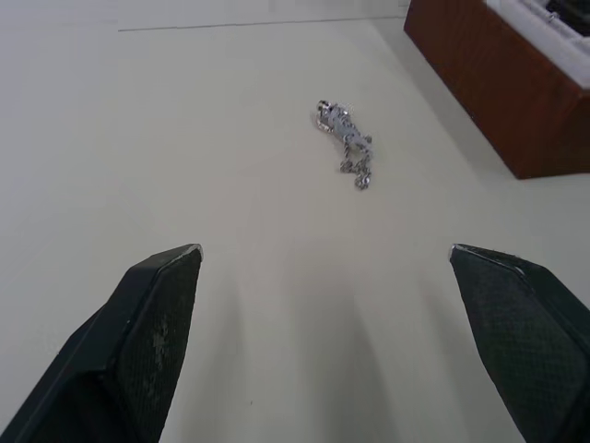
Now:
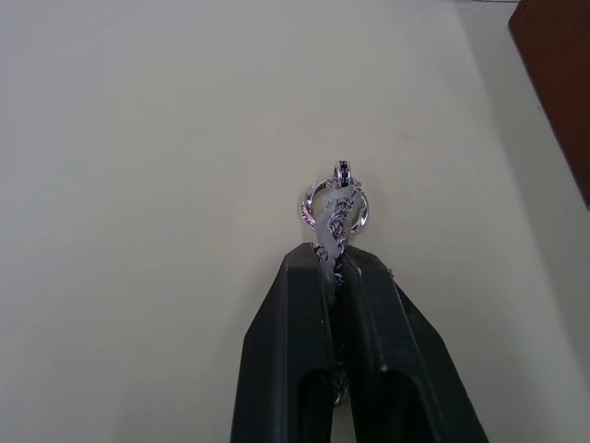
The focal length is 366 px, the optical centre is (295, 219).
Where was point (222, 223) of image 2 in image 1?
[276, 139]
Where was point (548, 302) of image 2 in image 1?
[452, 148]
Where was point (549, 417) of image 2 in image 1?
[462, 188]
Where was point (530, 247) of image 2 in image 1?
[439, 128]
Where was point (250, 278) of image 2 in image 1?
[302, 159]
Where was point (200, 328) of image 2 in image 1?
[284, 183]
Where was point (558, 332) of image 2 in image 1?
[459, 158]
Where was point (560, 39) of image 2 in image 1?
[431, 29]
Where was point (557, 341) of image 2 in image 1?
[459, 161]
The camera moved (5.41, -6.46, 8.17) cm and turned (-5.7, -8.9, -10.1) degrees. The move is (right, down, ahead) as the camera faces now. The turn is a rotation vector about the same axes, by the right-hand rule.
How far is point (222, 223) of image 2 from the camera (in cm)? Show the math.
Match in image 1: (276, 139)
Lens distortion: small
With the camera's turn undone = (276, 139) rotated by (5.7, 8.9, 10.1) degrees = (351, 102)
Shift in x = 351 - 222 = 129 px
Pixels from centre = 351 - 295 = 56 px
Depth = (focal length * move right - pixels from centre * move ahead) / shift = (366 * 5.41 - 56 * 8.17) / 129 = (1980.06 - 457.52) / 129 = 1522.54 / 129 = 11.8 cm
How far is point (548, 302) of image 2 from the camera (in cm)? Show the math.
Match in image 1: (452, 148)
Lens distortion: small
With the camera's turn undone = (452, 148) rotated by (5.7, 8.9, 10.1) degrees = (544, 139)
Shift in y = 139 - 302 = -163 px
Pixels from centre = 139 - 219 = -80 px
Depth = (focal length * move down - pixels from centre * move ahead) / shift = (366 * (-6.46) - (-80) * 8.17) / (-163) = (-2364.36 - (-653.6)) / (-163) = -1710.76 / (-163) = 10.5 cm
